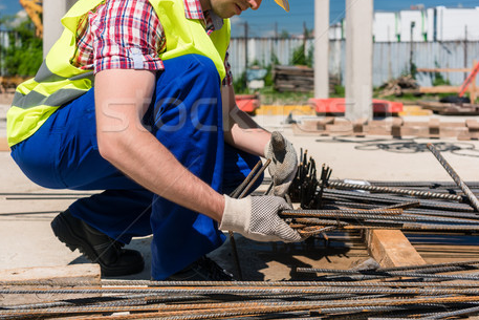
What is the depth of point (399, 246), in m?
2.08
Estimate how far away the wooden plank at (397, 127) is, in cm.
661.3
